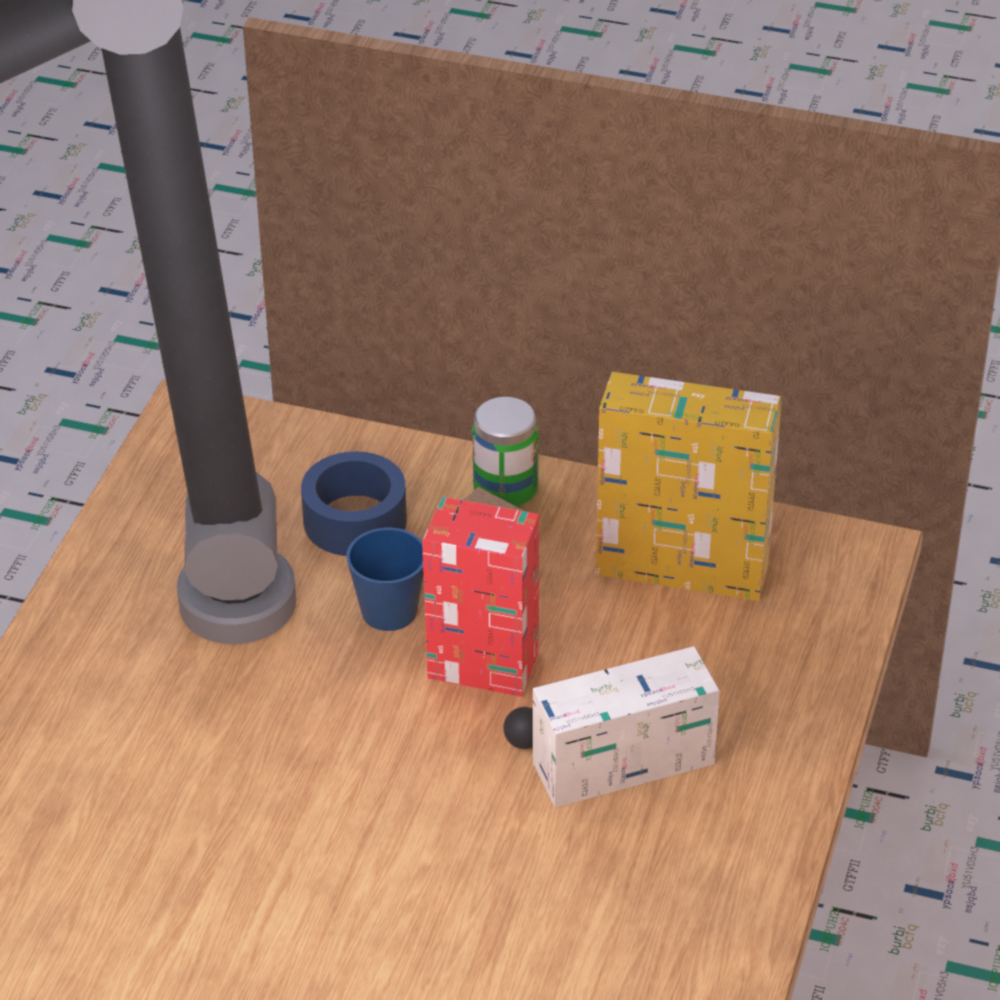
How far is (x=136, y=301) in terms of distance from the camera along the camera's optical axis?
4.166 meters

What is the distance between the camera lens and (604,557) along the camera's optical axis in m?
2.741

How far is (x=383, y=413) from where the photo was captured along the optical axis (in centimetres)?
336.8

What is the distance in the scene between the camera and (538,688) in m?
2.508

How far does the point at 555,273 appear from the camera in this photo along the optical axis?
3.142 metres

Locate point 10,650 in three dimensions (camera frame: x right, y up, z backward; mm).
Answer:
(-475, -146, -2689)

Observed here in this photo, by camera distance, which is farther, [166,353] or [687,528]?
[687,528]

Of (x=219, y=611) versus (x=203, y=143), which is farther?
(x=203, y=143)

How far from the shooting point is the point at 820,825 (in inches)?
99.11

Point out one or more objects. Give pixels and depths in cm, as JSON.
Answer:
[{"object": "ball", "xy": [519, 727], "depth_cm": 256.2}, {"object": "box", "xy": [686, 484], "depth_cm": 265.2}]

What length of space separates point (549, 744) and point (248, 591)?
352 mm

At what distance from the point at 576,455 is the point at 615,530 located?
1.999 ft

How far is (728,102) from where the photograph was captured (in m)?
2.932

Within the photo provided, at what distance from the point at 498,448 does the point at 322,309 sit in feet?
1.893

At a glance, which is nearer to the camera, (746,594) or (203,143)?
(746,594)

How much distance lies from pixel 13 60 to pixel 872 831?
1.612 meters

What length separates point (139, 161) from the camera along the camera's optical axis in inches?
91.91

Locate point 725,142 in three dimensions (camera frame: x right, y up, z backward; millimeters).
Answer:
(240, 381, -2954)
